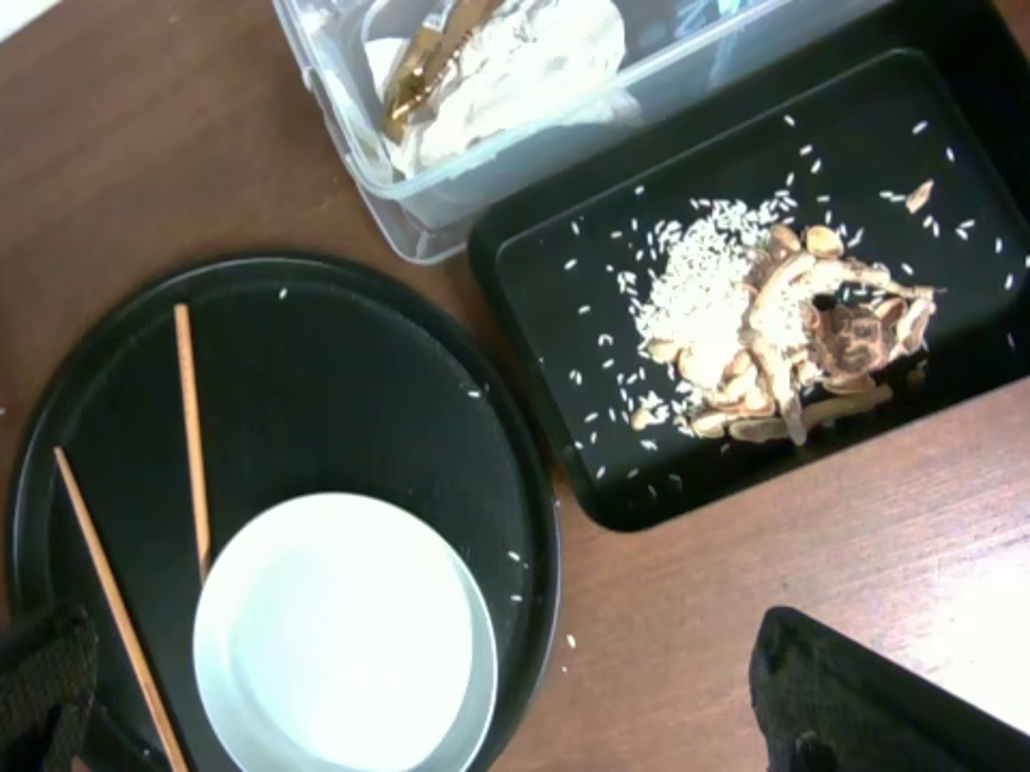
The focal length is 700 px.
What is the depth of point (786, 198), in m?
0.375
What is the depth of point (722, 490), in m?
0.364
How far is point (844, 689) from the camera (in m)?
0.074
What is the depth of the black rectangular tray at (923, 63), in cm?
36.8
